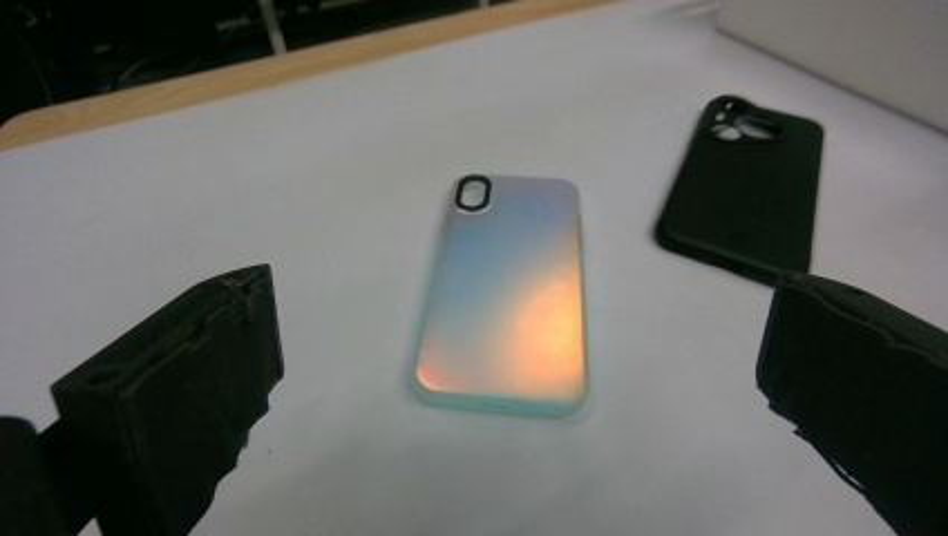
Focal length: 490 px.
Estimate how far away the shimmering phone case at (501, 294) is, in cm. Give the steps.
Actual span ≈ 7.7 cm
Endpoints: (425, 294), (582, 294)
Span in the image = 582 - 425 = 157 px
Distance = focal length * actual span / span in the image = 490 * 7.7 / 157 = 24.0 cm
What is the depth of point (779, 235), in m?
0.255
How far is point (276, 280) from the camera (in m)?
0.245
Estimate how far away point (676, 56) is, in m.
0.407
